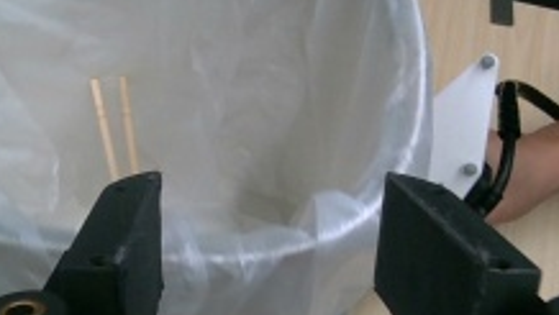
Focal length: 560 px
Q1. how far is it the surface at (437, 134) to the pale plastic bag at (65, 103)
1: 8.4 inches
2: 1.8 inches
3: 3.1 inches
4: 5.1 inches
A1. 1

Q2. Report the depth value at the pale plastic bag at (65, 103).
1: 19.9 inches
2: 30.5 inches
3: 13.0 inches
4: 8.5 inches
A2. 3

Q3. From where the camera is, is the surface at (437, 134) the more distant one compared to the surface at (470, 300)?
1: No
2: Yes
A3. 2

